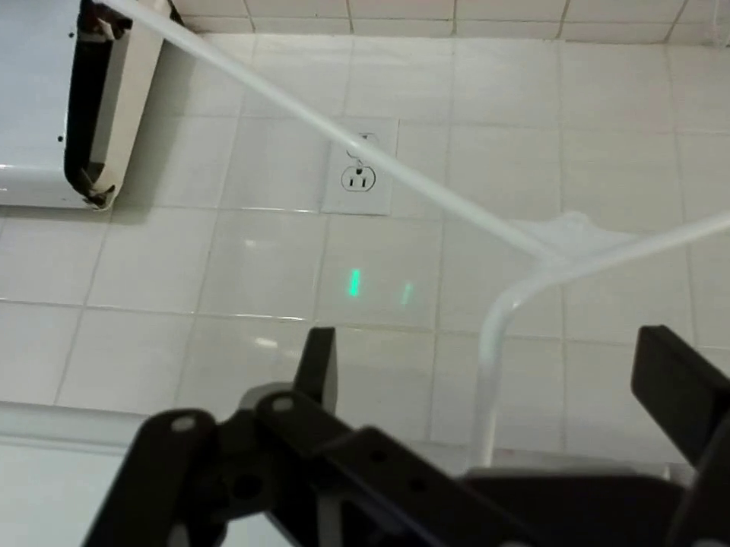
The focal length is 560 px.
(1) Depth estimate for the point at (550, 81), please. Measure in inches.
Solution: 23.5 in
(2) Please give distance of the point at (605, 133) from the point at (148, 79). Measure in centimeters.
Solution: 47.9 cm
